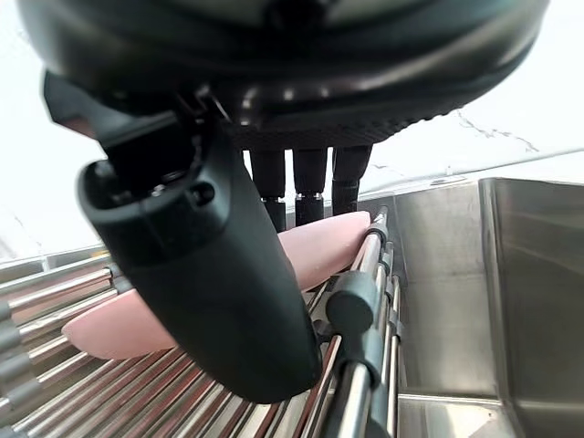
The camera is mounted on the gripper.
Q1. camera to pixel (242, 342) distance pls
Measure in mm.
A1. 62 millimetres

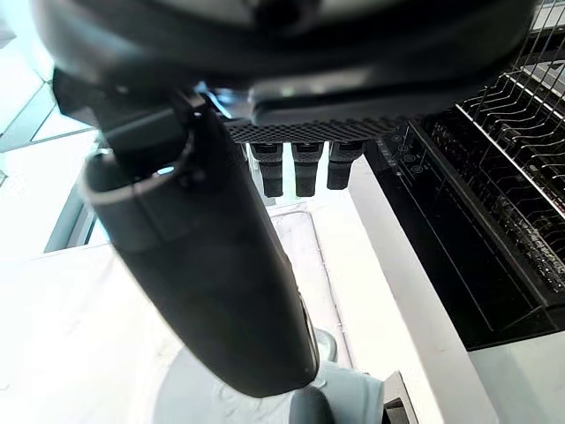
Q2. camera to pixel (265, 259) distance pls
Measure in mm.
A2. 65 millimetres

